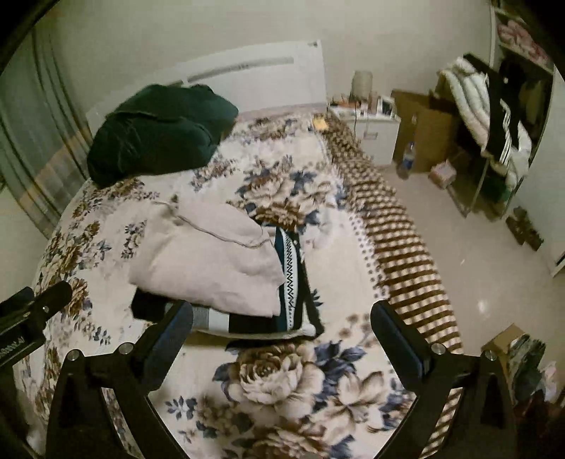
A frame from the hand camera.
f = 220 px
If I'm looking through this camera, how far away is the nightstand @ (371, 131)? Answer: 51.4in
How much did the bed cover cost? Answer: Can't tell from a photo.
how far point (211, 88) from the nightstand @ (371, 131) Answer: 46.1in
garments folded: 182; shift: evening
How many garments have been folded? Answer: 182 garments have been folded.
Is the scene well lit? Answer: Yes, the room is bright enough to see the bed and clothes clearly.
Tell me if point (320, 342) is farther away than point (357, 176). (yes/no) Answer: No
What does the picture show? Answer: A black two-fingered gripper is held over a bed with a floral cover, where folded clothes are stacked near a dark green bundle, with a small white cabinet and cluttered floor beside it.
